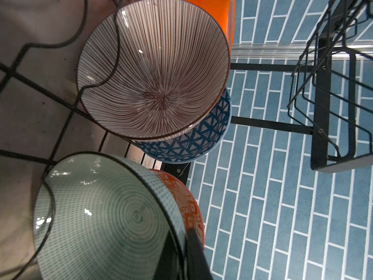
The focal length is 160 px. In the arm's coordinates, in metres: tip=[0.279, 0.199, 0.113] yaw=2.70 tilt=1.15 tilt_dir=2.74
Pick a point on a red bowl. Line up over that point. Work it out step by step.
Red bowl: pixel (190, 206)
Spot straight below the gripper: (89, 198)
Offset right in the image ≈ 0.051 m
Offset up in the image ≈ -0.027 m
Image right, in the arm's axes = (cos(yaw), sin(yaw)) = (cos(2.70), sin(2.70)) = (-0.904, 0.427)
Image up, in the arm's axes = (-sin(yaw), cos(yaw)) = (-0.427, -0.904)
Move = offset right × image right + offset up × image up = 0.051 × (-0.904, 0.427) + (-0.027) × (-0.427, -0.904) = (-0.035, 0.046) m
Goal = tip + move = (0.279, 0.199) + (-0.035, 0.046) = (0.244, 0.245) m
Length of the move = √((-0.035)² + 0.046²) = 0.058 m
Already lined up (within 0.02 m)? 0.058 ≥ 0.02, so no
